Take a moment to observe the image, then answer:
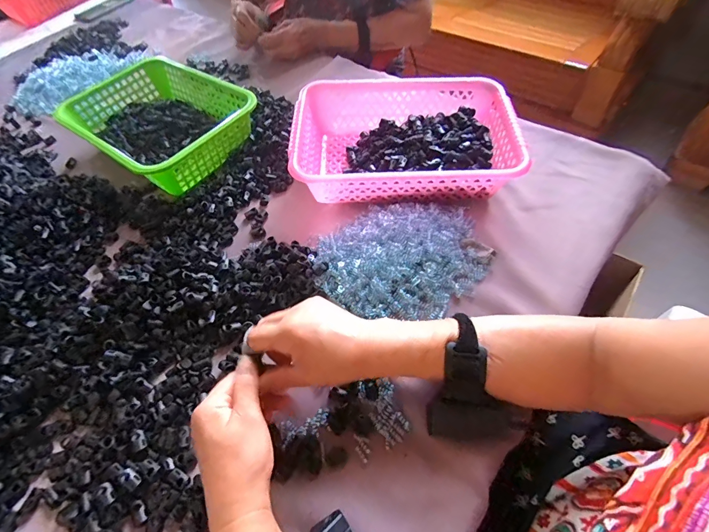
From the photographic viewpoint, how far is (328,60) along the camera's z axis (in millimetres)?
804

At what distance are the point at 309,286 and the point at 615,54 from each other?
1128 millimetres

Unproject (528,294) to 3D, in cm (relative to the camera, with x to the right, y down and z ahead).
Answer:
(20.6, 3.3, 43.3)

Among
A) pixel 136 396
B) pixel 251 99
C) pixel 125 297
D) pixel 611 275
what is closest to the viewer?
pixel 136 396

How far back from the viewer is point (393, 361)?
1.092 feet

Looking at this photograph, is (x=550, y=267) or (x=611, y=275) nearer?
(x=550, y=267)

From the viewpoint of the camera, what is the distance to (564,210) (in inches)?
19.89

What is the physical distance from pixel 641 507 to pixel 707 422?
0.231 ft

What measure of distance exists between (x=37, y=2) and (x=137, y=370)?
4.357 feet

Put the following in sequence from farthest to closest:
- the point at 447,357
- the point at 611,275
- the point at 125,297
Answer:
the point at 611,275 > the point at 125,297 > the point at 447,357

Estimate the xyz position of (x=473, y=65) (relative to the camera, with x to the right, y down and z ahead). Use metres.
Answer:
(0.424, -0.716, 1.303)

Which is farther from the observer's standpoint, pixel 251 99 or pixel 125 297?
pixel 251 99

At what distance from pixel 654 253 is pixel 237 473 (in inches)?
52.95

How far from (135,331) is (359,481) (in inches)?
11.58

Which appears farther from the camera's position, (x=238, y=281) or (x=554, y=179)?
(x=554, y=179)

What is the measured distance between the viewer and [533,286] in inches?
17.29

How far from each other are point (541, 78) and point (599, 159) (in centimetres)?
79.8

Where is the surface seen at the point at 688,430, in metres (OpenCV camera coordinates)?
(0.221, 0.108, 0.242)

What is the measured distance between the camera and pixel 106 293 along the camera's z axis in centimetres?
43.7

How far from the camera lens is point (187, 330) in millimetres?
422

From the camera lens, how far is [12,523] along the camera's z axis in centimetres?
33.6

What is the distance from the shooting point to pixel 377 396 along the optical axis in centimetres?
37.2

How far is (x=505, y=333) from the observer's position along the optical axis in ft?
1.09
